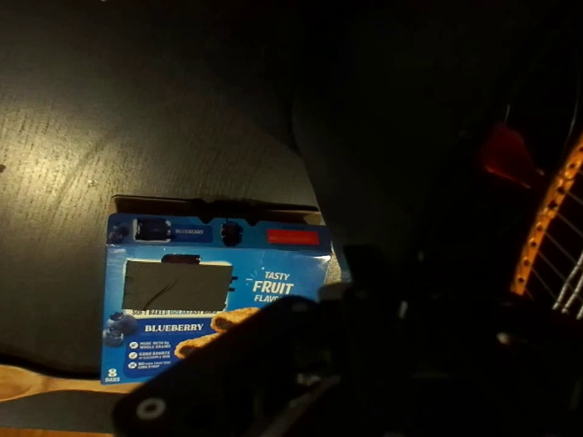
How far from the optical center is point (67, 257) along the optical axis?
0.382m

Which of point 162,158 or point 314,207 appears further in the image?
point 314,207

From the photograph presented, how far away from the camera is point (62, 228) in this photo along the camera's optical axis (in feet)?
1.214

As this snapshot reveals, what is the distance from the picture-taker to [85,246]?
1.253 feet

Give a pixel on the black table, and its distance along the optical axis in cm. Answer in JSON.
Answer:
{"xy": [20, 254], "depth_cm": 36.8}

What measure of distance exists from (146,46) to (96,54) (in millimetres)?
36

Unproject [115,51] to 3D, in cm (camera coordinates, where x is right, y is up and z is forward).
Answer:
(-12.9, 12.3, 32.7)

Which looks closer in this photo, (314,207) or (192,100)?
(192,100)

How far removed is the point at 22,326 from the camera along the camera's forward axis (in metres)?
0.395

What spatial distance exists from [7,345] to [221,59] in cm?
31.4

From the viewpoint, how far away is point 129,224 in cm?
35.8

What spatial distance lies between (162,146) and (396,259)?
0.888 feet

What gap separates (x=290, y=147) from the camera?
1.312 feet

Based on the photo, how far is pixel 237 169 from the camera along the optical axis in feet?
1.292

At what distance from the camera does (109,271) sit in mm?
356

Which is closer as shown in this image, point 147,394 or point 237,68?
point 147,394

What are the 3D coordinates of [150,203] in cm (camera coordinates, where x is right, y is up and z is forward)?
(-12.1, 1.3, 38.2)

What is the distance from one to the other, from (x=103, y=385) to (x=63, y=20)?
11.85 inches
